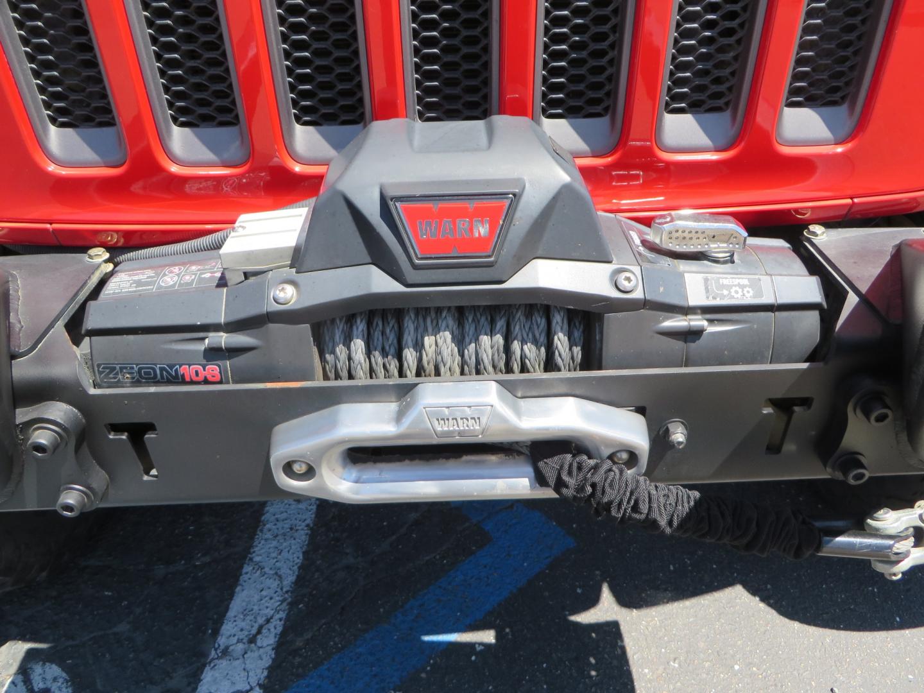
Q1. What would you say the width of the black rope sleeve at (675, 507) is in cm? Answer in JSON.
A1. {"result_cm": 3.8}

Q2. Estimate the actual length of the warning instruction sticker at (165, 279). Measure in cm. Answer in JSON.
A2. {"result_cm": 10.5}

Q3. Guess how far the warning instruction sticker at (165, 279) is from the lens. Measure in cm. Answer in JSON.
A3. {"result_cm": 91.4}

Q4. How far off is the black rope sleeve at (675, 507) from whoever took this picture in cm? Answer in JSON.
A4. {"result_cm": 87.6}

